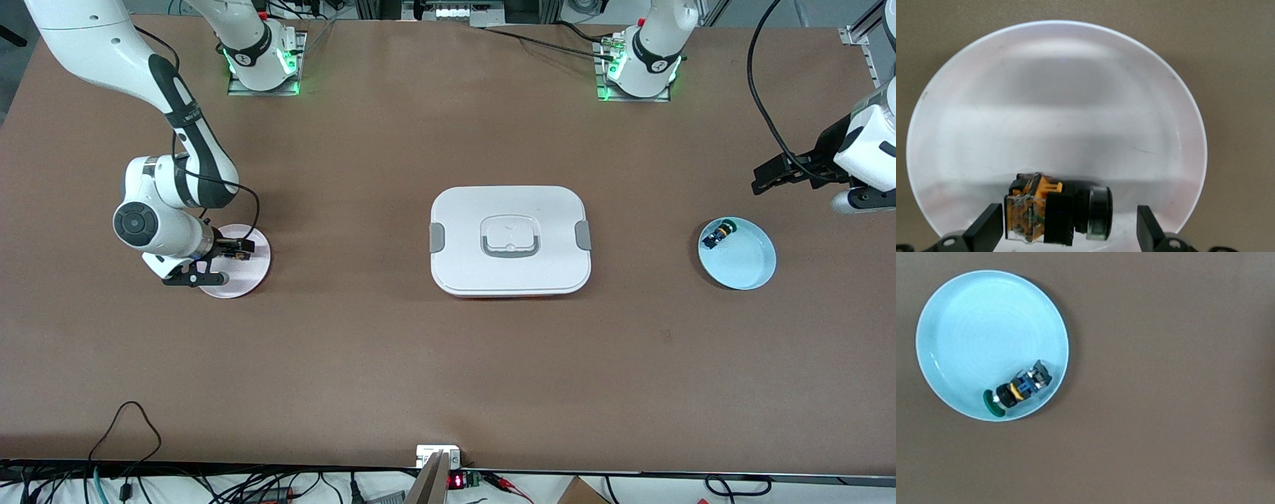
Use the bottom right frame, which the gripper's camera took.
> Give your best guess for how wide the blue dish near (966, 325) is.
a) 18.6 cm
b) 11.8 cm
a
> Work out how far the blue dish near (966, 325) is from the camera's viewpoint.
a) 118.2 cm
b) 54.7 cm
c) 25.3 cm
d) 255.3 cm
b
